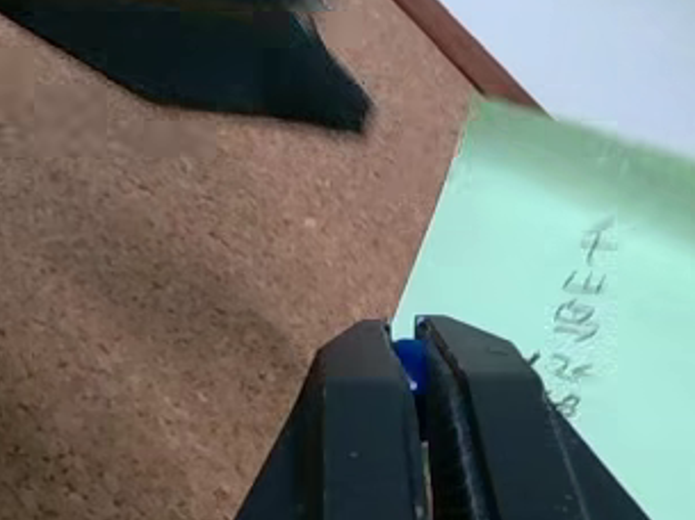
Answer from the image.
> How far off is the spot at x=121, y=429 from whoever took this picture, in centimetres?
19.4 cm
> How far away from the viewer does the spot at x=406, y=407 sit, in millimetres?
76 mm
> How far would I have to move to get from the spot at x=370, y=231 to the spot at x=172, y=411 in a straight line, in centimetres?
9.0 cm
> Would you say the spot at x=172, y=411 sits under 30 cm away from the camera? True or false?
true
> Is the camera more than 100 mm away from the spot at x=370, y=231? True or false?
true
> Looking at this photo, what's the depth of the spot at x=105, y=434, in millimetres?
192 mm
